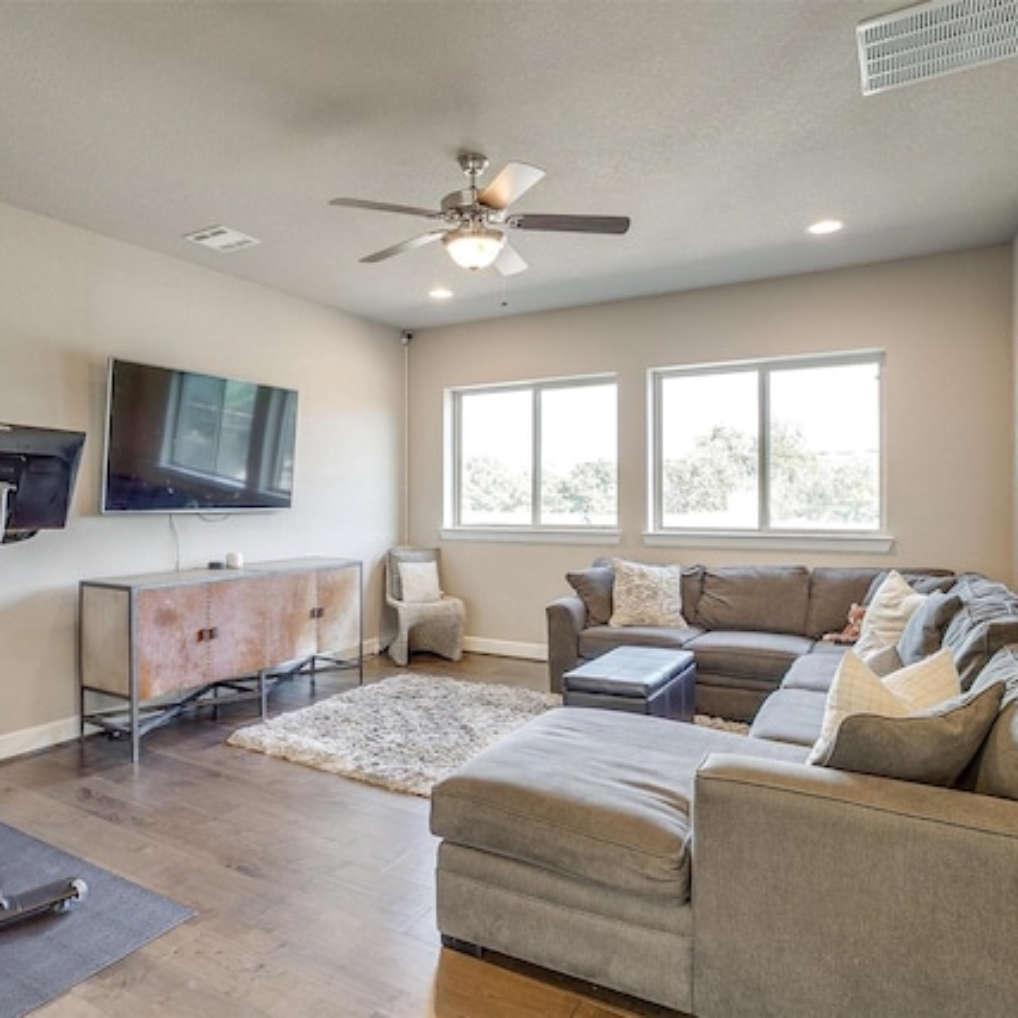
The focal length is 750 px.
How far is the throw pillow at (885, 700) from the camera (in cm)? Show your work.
Edge pixels: (810, 754), (960, 685)
Real size ≈ 42.3 cm
Apparent size = sqrt((960 - 810)^2 + (754 - 685)^2) = 165 px
Depth = focal length * real size / apparent size = 750 * 42.3 / 165 = 192.3 cm
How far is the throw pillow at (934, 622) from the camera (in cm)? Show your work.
Edge pixels: (946, 591), (905, 665)
Real size ≈ 32.2 cm
Apparent size = sqrt((946 - 905)^2 + (665 - 591)^2) = 85 px
Depth = focal length * real size / apparent size = 750 * 32.2 / 85 = 284.1 cm
